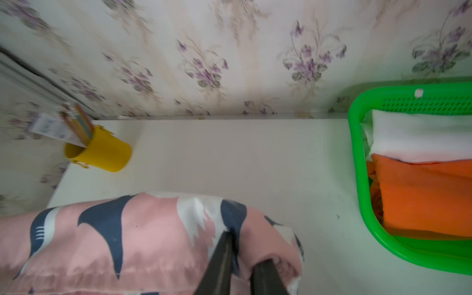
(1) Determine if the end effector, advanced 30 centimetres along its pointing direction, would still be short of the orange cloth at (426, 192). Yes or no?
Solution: No.
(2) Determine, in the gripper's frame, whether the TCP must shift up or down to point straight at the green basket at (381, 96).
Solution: Up.
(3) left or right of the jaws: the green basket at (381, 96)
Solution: Right.
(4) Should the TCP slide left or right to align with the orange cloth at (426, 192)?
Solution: Right.
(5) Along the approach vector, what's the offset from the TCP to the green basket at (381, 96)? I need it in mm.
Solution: Approx. 271 millimetres.
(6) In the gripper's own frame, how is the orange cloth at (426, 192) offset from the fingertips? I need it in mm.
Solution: Right by 292 millimetres; down by 83 millimetres; forward by 137 millimetres.
